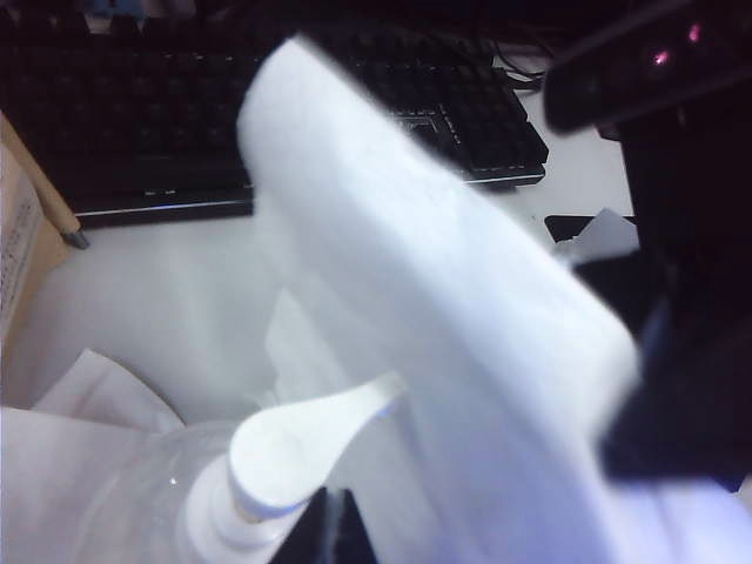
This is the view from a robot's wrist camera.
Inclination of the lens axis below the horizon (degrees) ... 51 deg
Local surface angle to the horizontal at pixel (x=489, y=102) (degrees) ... 5 deg
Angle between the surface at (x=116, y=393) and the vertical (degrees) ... 88 deg
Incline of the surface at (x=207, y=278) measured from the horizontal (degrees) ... 0 deg
